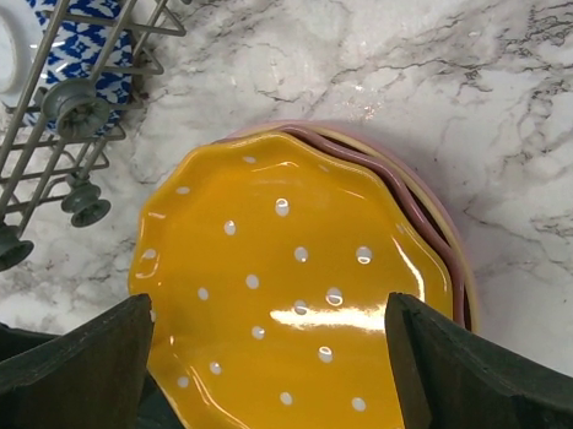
Which way should I slide the picture under the crop box to centre the blue-white bowl at 9,25, left or right?
Answer:
Right
Pushing the blue-white bowl at 9,25 from its right side in the image, would it travel toward the middle or the edge of the photo?
Answer:
The edge
